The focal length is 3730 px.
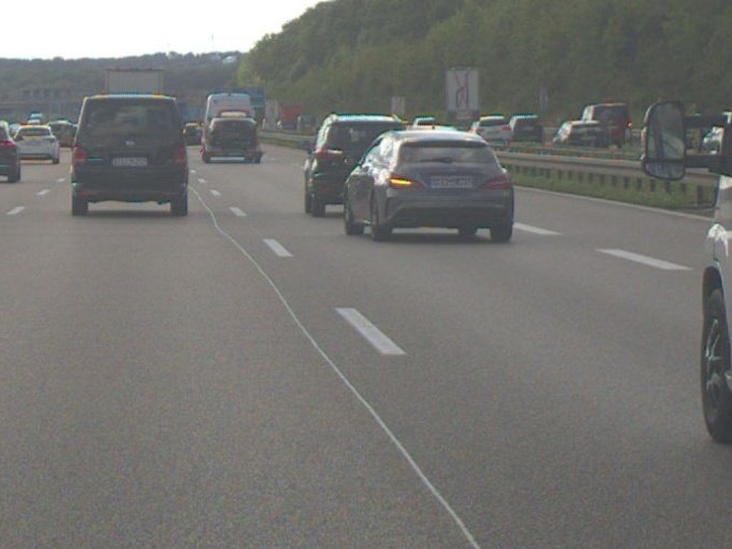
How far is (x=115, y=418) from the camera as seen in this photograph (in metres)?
18.8

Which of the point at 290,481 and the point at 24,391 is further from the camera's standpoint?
the point at 24,391

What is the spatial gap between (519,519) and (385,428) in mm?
4319

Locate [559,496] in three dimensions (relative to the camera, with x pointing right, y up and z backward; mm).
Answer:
(783, -893, -15208)

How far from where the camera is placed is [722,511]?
14741mm

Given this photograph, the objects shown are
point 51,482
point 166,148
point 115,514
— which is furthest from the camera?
point 166,148

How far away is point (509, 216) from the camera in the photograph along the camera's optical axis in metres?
46.1

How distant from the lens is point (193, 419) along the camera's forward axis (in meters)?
18.8

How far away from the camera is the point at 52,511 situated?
14.5m

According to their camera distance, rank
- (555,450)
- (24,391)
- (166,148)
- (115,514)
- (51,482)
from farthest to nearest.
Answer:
(166,148) → (24,391) → (555,450) → (51,482) → (115,514)

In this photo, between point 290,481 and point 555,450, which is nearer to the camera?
point 290,481

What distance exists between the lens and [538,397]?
20.5 meters

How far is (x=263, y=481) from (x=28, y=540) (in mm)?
2376

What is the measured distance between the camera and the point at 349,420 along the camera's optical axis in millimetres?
18871

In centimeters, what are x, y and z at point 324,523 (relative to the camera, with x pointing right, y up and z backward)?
(-16, -93, -1406)

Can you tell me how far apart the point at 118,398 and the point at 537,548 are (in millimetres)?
6913

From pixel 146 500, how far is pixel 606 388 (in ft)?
22.2

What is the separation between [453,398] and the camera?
66.2ft

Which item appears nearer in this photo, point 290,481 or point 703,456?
point 290,481

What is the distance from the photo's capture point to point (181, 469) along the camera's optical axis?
53.1ft

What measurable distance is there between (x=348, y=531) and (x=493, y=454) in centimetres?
328

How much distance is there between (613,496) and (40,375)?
289 inches

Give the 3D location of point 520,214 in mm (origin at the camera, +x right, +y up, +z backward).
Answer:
(1900, 740, -46180)
